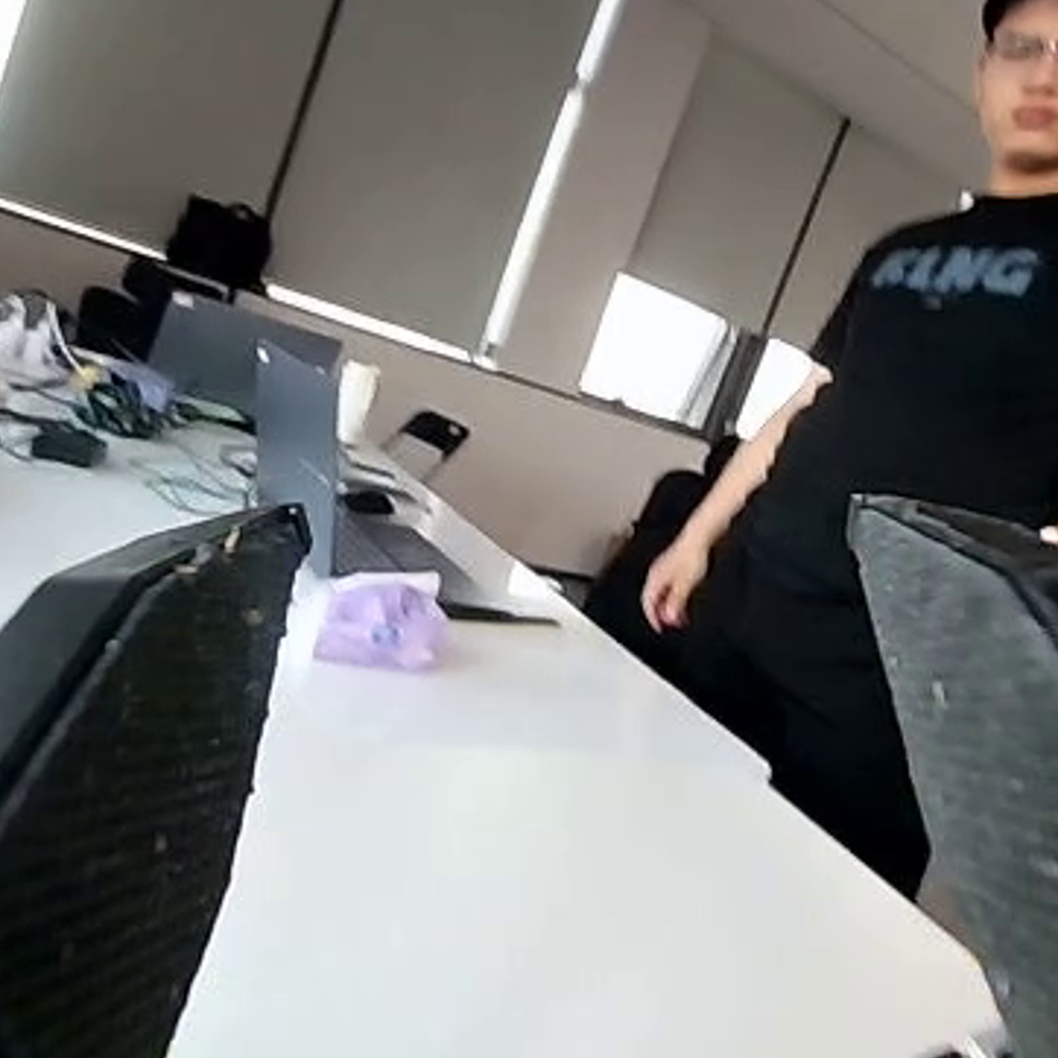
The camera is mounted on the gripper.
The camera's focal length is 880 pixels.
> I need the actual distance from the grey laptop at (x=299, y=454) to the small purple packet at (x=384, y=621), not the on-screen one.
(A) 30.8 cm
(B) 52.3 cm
A
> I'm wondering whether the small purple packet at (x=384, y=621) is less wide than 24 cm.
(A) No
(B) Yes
B
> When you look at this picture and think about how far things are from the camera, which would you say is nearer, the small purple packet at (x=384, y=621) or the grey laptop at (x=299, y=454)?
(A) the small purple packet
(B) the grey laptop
A
